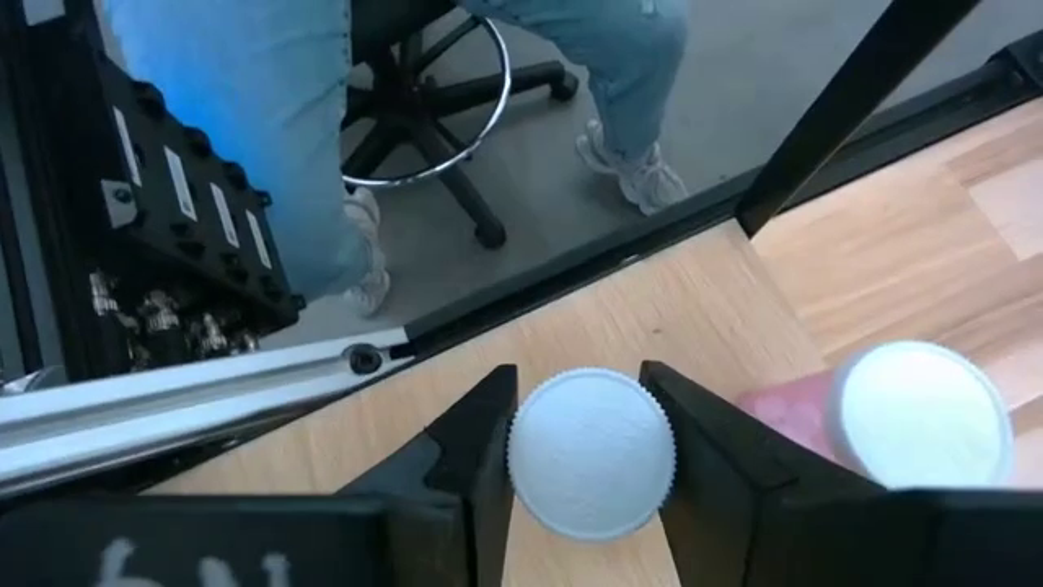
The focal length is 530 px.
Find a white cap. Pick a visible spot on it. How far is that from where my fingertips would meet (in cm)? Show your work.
Where the fingertips would meet: at (579, 388), depth ≈ 10.9 cm
White cap: at (592, 437), depth ≈ 8.4 cm
Forward = object depth - fingertip depth = 8.4 - 10.9 = -2.5 cm
Right of the fingertips ≈ 0.0 cm
Down from the fingertips ≈ 0.3 cm
Straight-line distance = √(forward² + right² + down²) = √((-2.5)² + 0.0² + 0.3²) = 2.5 cm
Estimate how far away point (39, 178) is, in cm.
20.5
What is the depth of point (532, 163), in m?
1.037
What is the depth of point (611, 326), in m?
0.150
